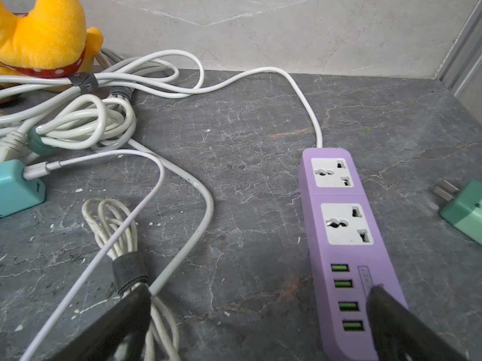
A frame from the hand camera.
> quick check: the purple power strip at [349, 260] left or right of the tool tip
right
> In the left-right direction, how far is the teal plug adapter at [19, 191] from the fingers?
21.5 centimetres left
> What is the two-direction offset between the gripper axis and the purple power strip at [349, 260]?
6.1 centimetres right, 3.4 centimetres down
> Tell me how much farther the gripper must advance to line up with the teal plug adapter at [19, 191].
9.9 centimetres
